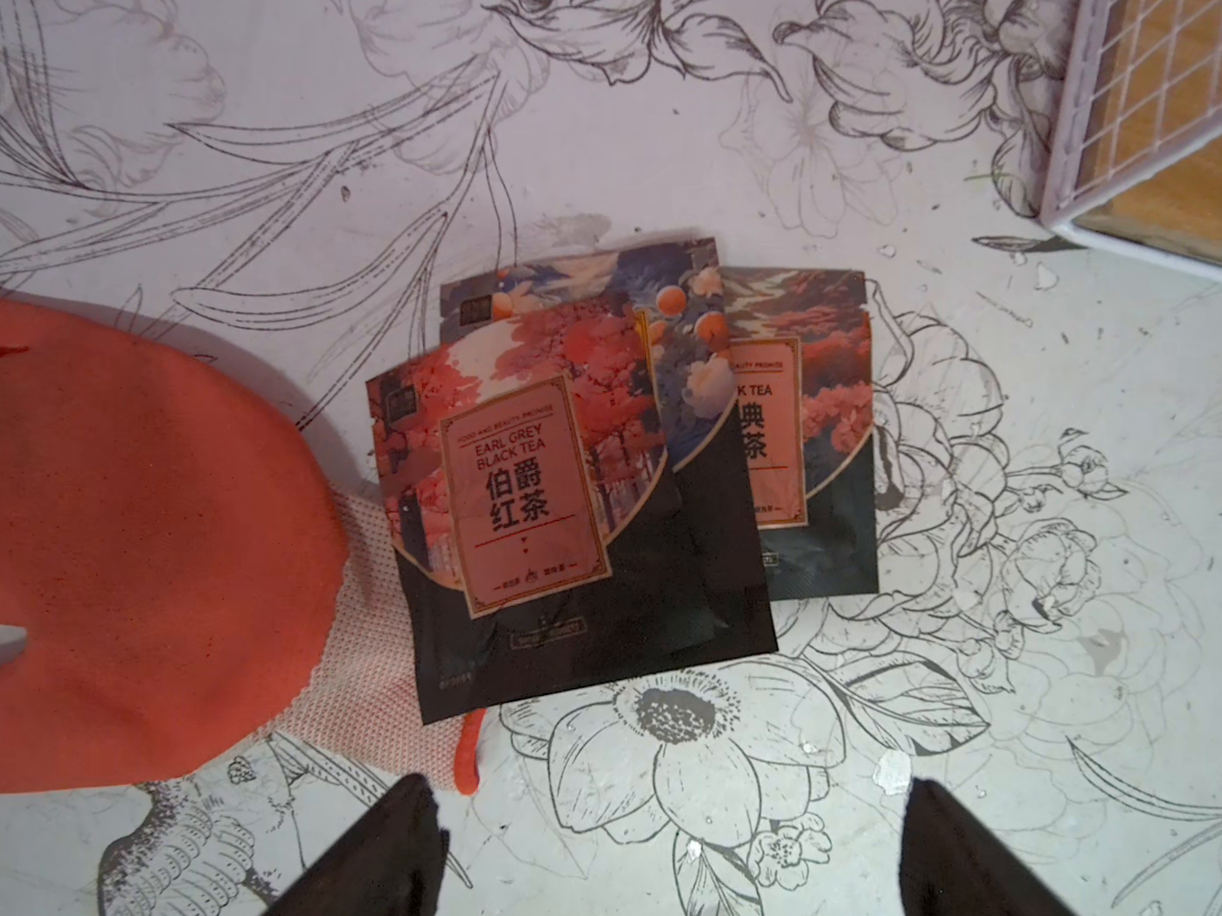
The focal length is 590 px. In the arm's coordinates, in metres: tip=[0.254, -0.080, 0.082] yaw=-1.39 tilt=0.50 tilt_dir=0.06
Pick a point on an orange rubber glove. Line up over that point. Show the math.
Orange rubber glove: pixel (90, 555)
Spot straight below the gripper: (657, 673)
Error right in the picture ≈ -0.145 m
Error up in the picture ≈ 0.035 m
Picture right, in the arm's axes = (cos(yaw), sin(yaw)) = (cos(-1.39), sin(-1.39)) = (0.180, -0.984)
Picture up, in the arm's axes = (-sin(yaw), cos(yaw)) = (0.984, 0.180)
Move = error right × picture right + error up × picture up = -0.145 × (0.180, -0.984) + 0.035 × (0.984, 0.180) = (0.008, 0.149) m
Target = tip + move = (0.254, -0.080) + (0.008, 0.149) = (0.262, 0.069) m
Distance to move = √(0.008² + 0.149²) = 0.149 m
Lined up before the move (within 0.02 m)? 0.149 ≥ 0.02, so no
